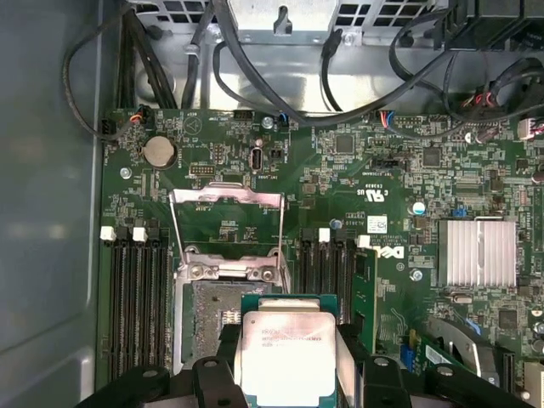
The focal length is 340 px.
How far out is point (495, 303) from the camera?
0.723ft

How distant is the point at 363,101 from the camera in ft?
0.787

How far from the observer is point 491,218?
219 millimetres

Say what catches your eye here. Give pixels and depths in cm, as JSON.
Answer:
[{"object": "chip", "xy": [287, 356], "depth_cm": 15.5}, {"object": "cpu cover", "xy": [225, 192], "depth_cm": 22.2}, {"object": "heatsink", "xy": [476, 252], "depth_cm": 21.2}, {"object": "coin battery", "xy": [157, 150], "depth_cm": 22.1}]

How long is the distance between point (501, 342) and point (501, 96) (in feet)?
0.551

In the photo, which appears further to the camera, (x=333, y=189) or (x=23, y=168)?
(x=333, y=189)

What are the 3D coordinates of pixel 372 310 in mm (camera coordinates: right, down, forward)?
(58, 58, 190)

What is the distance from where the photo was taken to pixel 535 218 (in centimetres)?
22.2

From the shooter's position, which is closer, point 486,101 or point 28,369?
point 28,369

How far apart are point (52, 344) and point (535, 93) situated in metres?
0.331

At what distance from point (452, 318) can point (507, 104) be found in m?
0.152

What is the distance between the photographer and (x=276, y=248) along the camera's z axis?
0.730ft

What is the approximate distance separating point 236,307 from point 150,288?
0.058 meters

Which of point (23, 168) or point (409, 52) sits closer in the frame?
point (23, 168)

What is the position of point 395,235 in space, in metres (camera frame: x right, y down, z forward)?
(0.083, 0.018, 0.223)

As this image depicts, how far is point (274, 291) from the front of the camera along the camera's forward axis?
0.724 feet

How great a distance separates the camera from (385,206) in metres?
0.223

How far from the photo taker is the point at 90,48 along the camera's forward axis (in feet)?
0.691
